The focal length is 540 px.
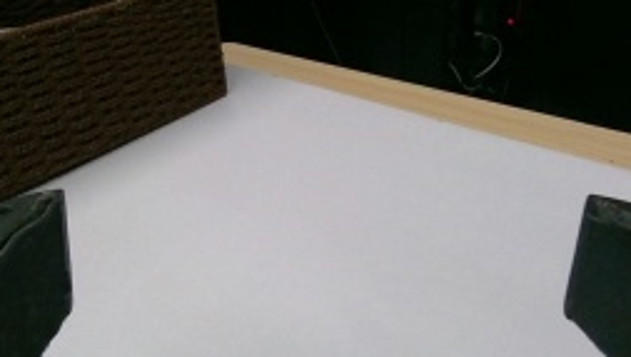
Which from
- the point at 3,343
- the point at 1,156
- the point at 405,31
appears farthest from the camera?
the point at 405,31

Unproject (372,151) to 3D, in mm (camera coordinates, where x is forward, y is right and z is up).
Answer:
(445, 45, 22)

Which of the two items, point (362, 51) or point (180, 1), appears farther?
point (362, 51)

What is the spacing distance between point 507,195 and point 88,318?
281 mm

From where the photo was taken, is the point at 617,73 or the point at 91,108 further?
the point at 617,73

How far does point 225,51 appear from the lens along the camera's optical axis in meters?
0.74

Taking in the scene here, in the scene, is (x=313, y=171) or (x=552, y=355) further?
(x=313, y=171)

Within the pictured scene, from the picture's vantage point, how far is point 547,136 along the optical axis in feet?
1.60

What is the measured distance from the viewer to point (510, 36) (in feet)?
5.75

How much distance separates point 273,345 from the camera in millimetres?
284

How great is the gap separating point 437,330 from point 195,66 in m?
0.35

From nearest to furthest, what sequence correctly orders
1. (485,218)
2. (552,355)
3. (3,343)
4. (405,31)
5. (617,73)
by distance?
1. (3,343)
2. (552,355)
3. (485,218)
4. (617,73)
5. (405,31)

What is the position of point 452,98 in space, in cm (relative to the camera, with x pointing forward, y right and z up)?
(56.5, 13.7, 8.1)

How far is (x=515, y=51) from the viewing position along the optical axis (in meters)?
1.74

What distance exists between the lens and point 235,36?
140.3 cm

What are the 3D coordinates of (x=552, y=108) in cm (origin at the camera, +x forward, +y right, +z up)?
(169.6, 70.5, 21.0)

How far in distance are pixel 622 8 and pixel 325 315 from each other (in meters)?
1.39

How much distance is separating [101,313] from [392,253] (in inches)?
7.03

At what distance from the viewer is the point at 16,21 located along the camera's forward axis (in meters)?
0.61

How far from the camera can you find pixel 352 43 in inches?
66.85

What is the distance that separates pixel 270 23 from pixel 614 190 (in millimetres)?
1210

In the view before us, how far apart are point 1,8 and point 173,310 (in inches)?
19.24

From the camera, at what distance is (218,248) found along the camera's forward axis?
0.35 metres
